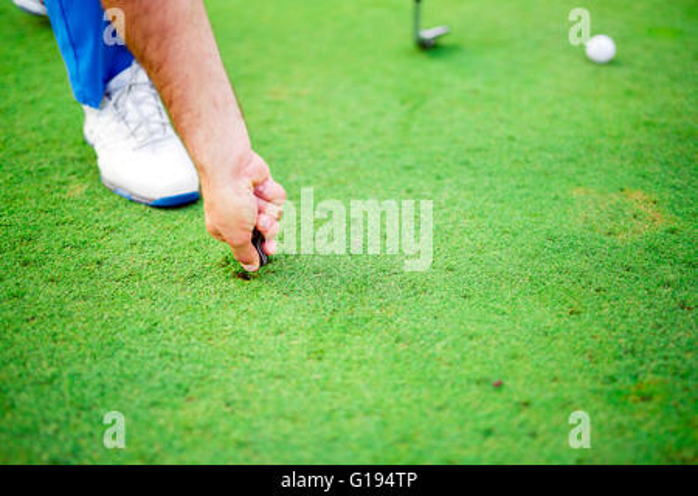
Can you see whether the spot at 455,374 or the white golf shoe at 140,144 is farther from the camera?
the white golf shoe at 140,144
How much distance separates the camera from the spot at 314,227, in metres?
0.88 m
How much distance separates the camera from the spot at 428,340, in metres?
0.73 m
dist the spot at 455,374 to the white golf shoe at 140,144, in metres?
0.52 m
